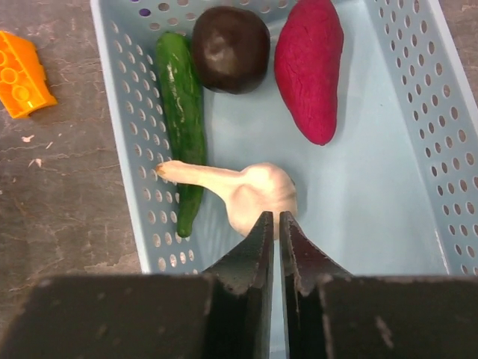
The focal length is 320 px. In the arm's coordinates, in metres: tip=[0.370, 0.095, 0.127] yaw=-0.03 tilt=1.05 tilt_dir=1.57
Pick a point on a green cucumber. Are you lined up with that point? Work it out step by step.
Green cucumber: at (181, 89)
Where the gripper would land if lowered straight down: (286, 223)
Gap right in the image ≈ -0.081 m
Gap up in the image ≈ 0.104 m
Image right, in the arm's axes = (cos(yaw), sin(yaw)) = (cos(-0.03), sin(-0.03)) = (1.000, -0.030)
Image up, in the arm's axes = (-sin(yaw), cos(yaw)) = (0.030, 1.000)
Move = gap right · image right + gap up · image up = -0.081 · (1.000, -0.030) + 0.104 · (0.030, 1.000) = (-0.078, 0.106) m
Goal = tip + move = (0.370, 0.095) + (-0.078, 0.106) = (0.292, 0.201) m
Length of the move = √((-0.078)² + 0.106²) = 0.132 m
Lined up (within 0.02 m)? 0.132 ≥ 0.02, so no
